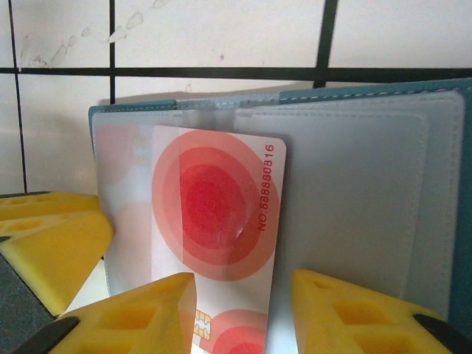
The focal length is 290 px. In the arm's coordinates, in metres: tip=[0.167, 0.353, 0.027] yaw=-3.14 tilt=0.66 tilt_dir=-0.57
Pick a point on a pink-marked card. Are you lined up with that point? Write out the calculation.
Pink-marked card: pixel (217, 180)
Where the gripper would land if lowered vertically: (249, 282)
Gap right in the image ≈ -0.010 m
Gap up in the image ≈ 0.034 m
Image right, in the arm's axes = (cos(yaw), sin(yaw)) = (cos(-3.14), sin(-3.14)) = (-1.000, -0.002)
Image up, in the arm's axes = (-sin(yaw), cos(yaw)) = (0.002, -1.000)
Move = gap right · image right + gap up · image up = -0.010 · (-1.000, -0.002) + 0.034 · (0.002, -1.000) = (0.010, -0.034) m
Goal = tip + move = (0.167, 0.353) + (0.010, -0.034) = (0.177, 0.319) m
Distance to move = √(0.010² + (-0.034)²) = 0.035 m
Lined up (within 0.02 m)? 0.035 ≥ 0.02, so no
